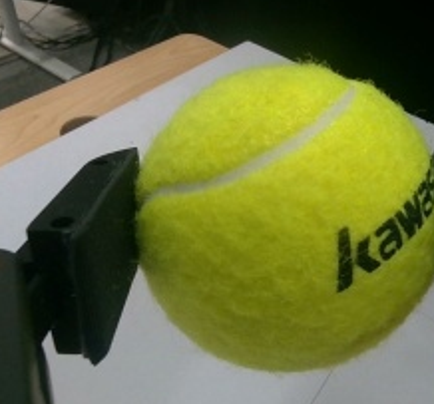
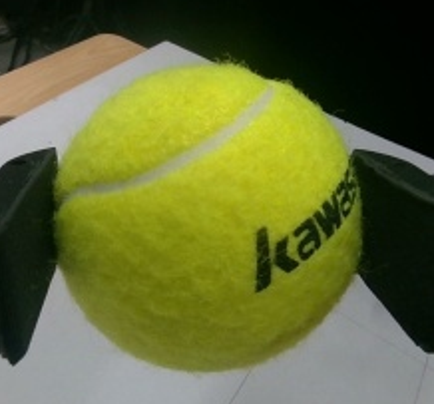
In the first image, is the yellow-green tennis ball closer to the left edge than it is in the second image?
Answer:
no
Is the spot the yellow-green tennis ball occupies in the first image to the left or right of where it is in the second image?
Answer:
right
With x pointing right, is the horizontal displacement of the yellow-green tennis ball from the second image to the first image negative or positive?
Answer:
positive
